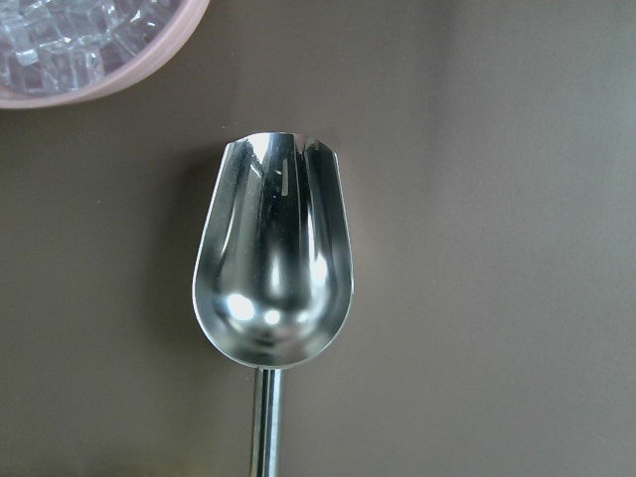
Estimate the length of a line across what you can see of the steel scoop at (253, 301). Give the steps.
Real size ≈ 9.4 cm
Edge pixels: (193, 289), (345, 319)
Apparent size = sqrt((345 - 193)^2 + (319 - 289)^2) = 155 px
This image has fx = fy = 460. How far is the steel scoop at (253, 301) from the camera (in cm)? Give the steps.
Depth = focal length * real size / apparent size = 460 * 9.4 / 155 = 27.9 cm
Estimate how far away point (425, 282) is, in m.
0.32
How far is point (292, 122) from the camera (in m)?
0.31
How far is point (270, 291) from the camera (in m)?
0.30
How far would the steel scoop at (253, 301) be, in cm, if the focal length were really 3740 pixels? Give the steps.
Depth = focal length * real size / apparent size = 3740 * 9.4 / 155 = 226.8 cm
